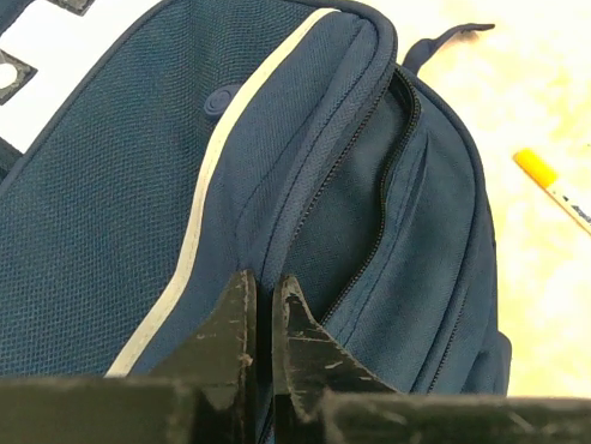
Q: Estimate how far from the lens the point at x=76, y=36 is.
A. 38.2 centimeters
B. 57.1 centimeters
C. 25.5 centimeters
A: C. 25.5 centimeters
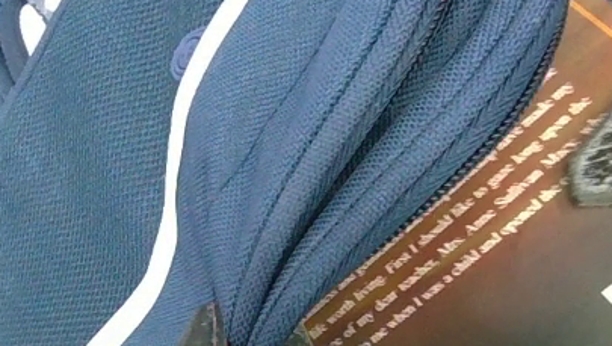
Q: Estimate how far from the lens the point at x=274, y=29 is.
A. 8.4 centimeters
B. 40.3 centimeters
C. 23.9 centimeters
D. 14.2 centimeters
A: D. 14.2 centimeters
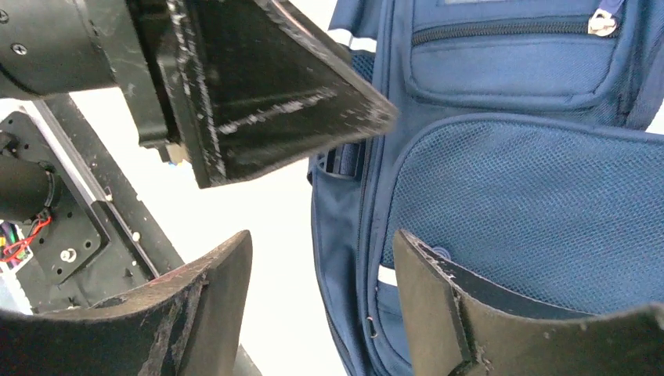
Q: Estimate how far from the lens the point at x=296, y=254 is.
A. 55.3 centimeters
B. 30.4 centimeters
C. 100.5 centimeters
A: B. 30.4 centimeters
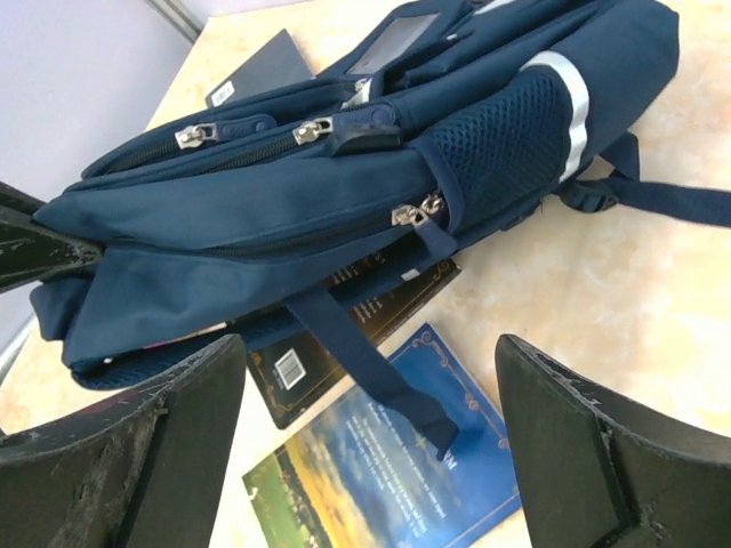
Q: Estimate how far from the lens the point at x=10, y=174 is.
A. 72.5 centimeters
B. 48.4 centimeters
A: A. 72.5 centimeters
